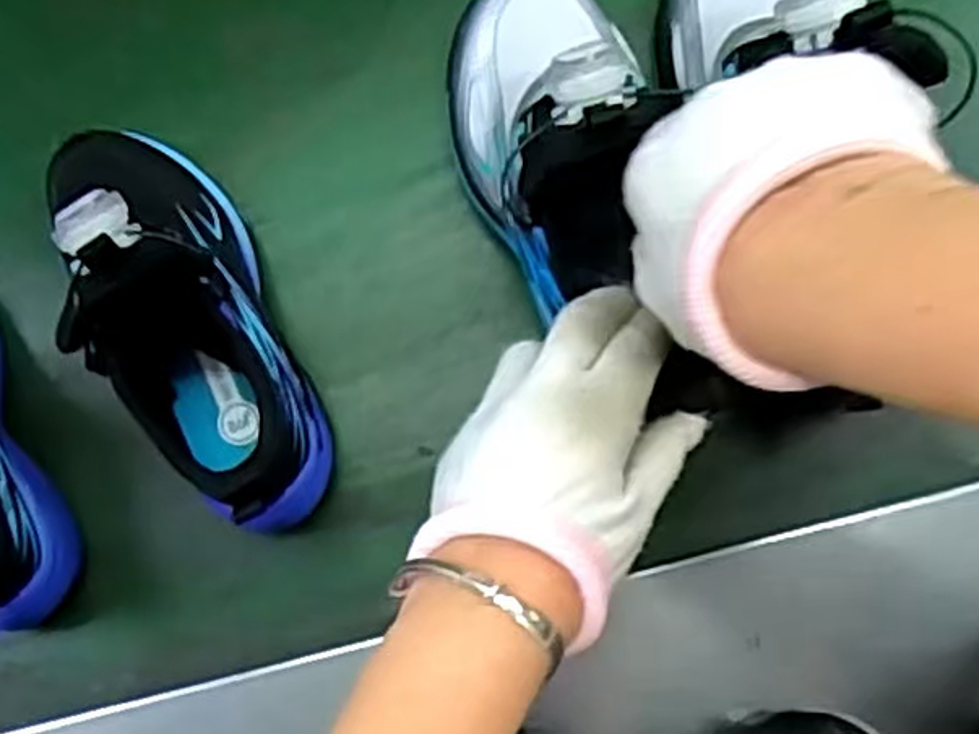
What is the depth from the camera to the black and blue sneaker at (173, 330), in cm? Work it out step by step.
Edges: (89, 129), (260, 533)
Real span across the line of sight ~ 18.4 cm
Span in the image = sqrt((260 - 89)**2 + (533 - 129)**2) = 439 px
Focal length ~ 1050 px
Depth = focal length * real span / span in the image = 1050 * 18.4 / 439 = 44.0 cm
